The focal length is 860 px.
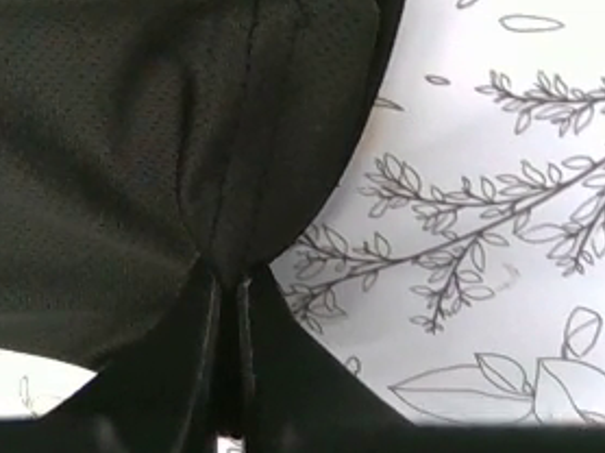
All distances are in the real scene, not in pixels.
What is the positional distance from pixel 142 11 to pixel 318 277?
0.185 ft

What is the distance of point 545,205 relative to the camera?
14.3 cm

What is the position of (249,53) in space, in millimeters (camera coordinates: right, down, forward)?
(-8, -27, 131)

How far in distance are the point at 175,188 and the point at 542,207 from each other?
0.061m

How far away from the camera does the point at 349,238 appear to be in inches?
5.92

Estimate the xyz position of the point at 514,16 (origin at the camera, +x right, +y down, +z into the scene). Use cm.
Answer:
(3.2, -3.2, 12.8)

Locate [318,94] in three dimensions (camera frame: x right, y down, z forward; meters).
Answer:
(0.002, -0.021, 0.133)

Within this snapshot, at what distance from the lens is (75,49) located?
0.436 feet

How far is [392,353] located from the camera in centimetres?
16.1

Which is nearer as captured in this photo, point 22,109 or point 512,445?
point 512,445

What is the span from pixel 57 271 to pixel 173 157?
34 mm

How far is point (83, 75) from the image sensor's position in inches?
5.31

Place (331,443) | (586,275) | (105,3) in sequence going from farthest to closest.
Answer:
(586,275)
(105,3)
(331,443)

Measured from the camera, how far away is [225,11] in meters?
0.129

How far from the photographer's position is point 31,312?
16.0 cm

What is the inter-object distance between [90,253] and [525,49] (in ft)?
0.270

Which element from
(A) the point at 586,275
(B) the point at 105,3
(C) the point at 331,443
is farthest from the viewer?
(A) the point at 586,275

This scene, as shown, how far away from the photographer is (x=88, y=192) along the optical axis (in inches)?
5.70

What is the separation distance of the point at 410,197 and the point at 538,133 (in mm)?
23

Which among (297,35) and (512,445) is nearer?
(512,445)

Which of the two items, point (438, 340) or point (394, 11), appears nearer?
point (394, 11)

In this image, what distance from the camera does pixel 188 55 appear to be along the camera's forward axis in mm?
134

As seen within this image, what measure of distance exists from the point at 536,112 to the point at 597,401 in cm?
5.8
